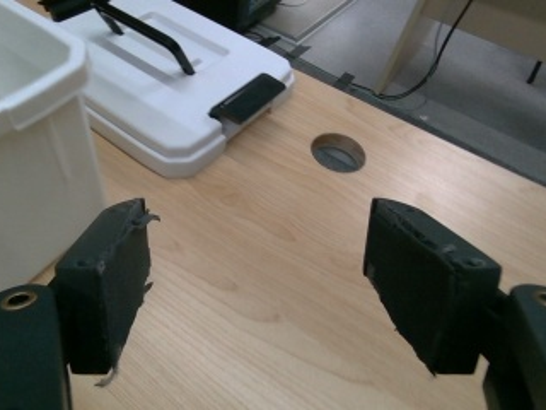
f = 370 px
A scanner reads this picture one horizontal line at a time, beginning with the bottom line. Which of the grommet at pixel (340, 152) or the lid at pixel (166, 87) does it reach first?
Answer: The grommet.
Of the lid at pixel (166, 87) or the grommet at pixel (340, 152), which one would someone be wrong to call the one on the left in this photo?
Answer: The grommet.
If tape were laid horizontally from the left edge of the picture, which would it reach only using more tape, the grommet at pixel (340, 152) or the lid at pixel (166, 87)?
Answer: The grommet.
